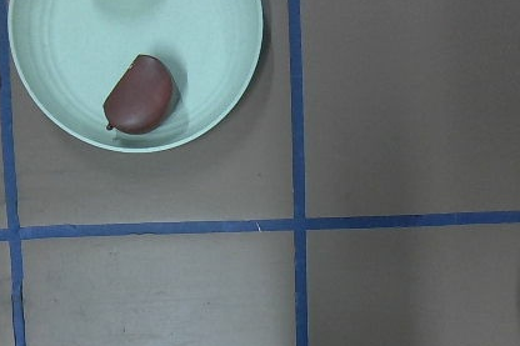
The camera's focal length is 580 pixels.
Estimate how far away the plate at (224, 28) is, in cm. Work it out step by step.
Real span ≈ 19.6 cm
Opposite edges: (11, 53), (260, 53)
Span in pixels = 260 − 11 = 249 px
Distance = focal length × real span / span in pixels = 580 × 19.6 / 249 = 45.7 cm
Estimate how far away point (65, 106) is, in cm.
46.9
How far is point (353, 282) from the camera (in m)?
0.487
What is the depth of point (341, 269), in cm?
48.6
